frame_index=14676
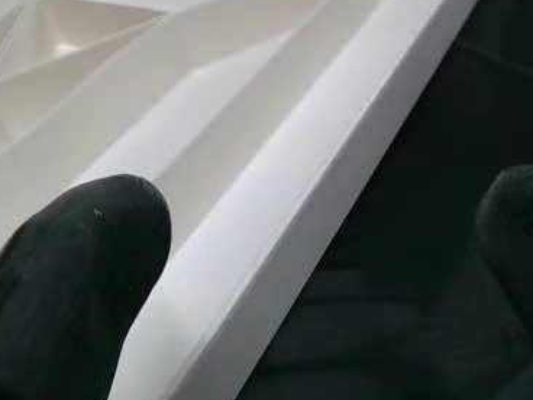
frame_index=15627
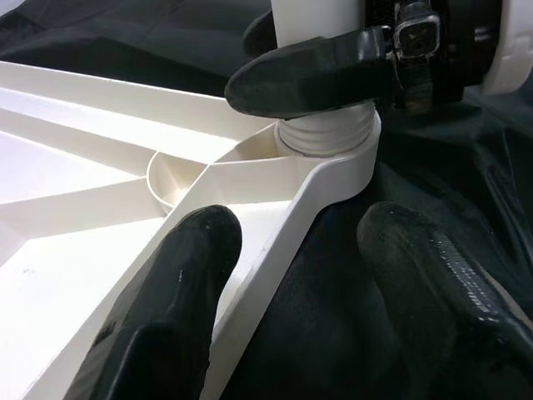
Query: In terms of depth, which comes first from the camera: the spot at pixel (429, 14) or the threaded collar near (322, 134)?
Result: Should be the spot at pixel (429, 14).
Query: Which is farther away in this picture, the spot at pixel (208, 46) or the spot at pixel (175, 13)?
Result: That's the spot at pixel (175, 13).
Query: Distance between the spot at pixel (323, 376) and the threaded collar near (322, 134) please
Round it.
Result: approx 10 cm
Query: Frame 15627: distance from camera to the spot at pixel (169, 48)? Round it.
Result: It's about 31 cm away.
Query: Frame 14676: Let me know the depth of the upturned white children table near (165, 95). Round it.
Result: 25 cm.
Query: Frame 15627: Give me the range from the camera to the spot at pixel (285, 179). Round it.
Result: Roughly 17 cm from the viewpoint.
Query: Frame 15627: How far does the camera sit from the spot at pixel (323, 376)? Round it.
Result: Maybe 14 cm.
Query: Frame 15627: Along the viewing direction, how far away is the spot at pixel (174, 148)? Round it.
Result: About 22 cm.
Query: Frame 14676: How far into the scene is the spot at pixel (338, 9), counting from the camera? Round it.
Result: Somewhere near 25 cm.
